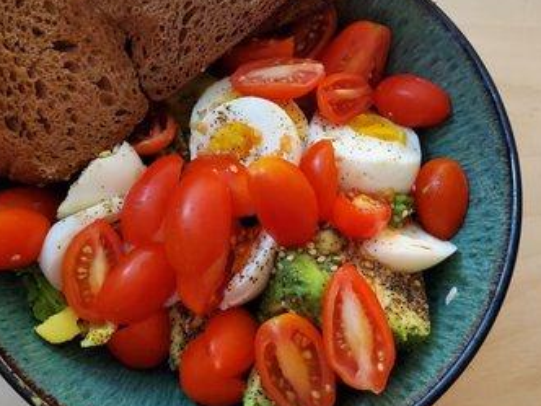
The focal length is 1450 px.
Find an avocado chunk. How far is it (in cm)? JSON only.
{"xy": [398, 300], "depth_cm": 55.0}
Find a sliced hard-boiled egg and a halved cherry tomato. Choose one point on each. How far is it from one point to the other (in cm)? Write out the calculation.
Sliced hard-boiled egg: pixel (370, 152), depth ≈ 57.0 cm
Halved cherry tomato: pixel (357, 331), depth ≈ 53.3 cm
Offset across the image ≈ 6.6 cm
Depth offset = 57.0 - 53.3 = 3.7 cm
Total distance = √(offset across the image² + depth offset²) = √(6.6² + 3.7²) = 7.6 cm
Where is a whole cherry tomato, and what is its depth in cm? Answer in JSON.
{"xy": [4, 238], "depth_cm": 54.6}
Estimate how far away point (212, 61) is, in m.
0.60
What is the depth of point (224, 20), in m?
0.59
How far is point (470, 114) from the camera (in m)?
0.58
